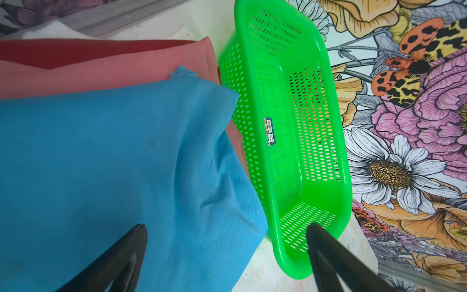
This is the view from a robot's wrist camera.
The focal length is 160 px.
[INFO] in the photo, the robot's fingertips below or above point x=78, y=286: above
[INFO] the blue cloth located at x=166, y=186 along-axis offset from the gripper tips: 4 cm
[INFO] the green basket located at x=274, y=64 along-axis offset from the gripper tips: 35 cm
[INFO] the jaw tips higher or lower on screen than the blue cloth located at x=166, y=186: lower
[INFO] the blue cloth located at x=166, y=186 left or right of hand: left
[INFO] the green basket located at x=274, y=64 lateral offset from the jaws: 12 cm to the right
